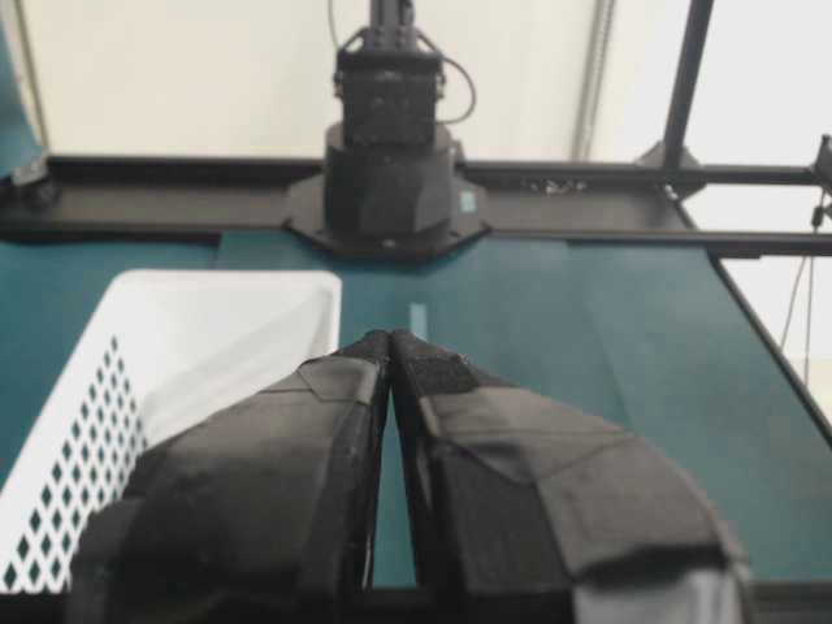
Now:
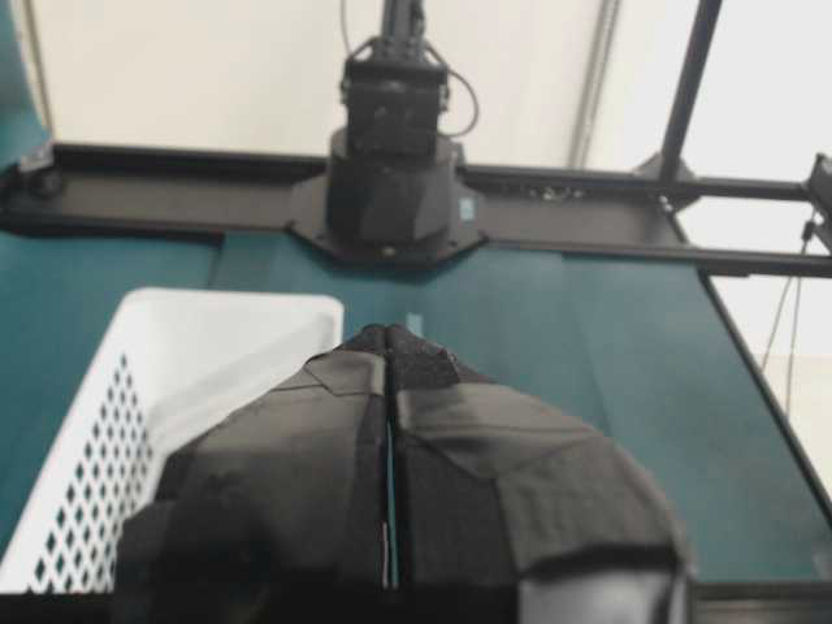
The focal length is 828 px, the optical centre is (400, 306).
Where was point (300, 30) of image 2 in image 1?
[296, 47]
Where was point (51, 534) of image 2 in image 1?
[36, 514]
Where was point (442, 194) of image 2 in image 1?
[442, 183]
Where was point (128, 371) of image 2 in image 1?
[118, 354]
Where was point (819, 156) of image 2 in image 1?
[825, 138]
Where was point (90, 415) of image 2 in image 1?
[78, 394]
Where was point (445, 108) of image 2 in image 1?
[441, 95]
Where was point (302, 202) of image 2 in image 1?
[299, 199]
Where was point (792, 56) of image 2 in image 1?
[790, 53]
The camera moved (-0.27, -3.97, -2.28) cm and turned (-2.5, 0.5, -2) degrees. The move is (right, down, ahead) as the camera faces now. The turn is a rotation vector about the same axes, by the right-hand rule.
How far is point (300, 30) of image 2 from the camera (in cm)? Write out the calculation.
Same point in image 1: (296, 47)
Lens distortion: small
Without the rotation = (296, 47) rotated by (2.5, -0.5, 2) degrees = (297, 3)
Parallax in y = 3 − 30 = -27 px
Pixels from centre = 3 − 306 = -303 px
Depth = (focal length × move down − pixels from centre × move ahead) / parallax = (828 × (-3.97) − (-303) × (-2.28)) / (-27) = (-3287.16 − 690.84) / (-27) = -3978 / (-27) = 147.3 cm
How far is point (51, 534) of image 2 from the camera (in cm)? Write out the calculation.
Same point in image 1: (36, 514)
Lens distortion: small
Without the rotation = (36, 514) rotated by (2.5, -0.5, 2) degrees = (25, 464)
Parallax in y = 464 − 534 = -70 px
Pixels from centre = 464 − 306 = 158 px
Depth = (focal length × move down − pixels from centre × move ahead) / parallax = (828 × (-3.97) − 158 × (-2.28)) / (-70) = (-3287.16 − (-360.24)) / (-70) = -2926.92 / (-70) = 41.8 cm
